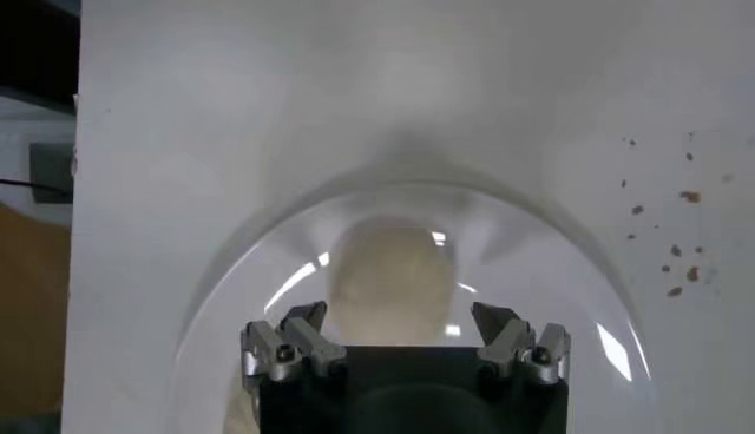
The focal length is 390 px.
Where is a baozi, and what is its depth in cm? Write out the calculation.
Pixel: (393, 282)
Endpoints: (327, 280), (455, 280)
Apparent span = 455 − 327 = 128 px
Actual span ≈ 8.8 cm
Depth = focal length × actual span ÷ apparent span = 390 × 8.8 ÷ 128 = 26.8 cm
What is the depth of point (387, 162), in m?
0.284
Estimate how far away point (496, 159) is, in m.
0.286
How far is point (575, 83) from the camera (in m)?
0.290
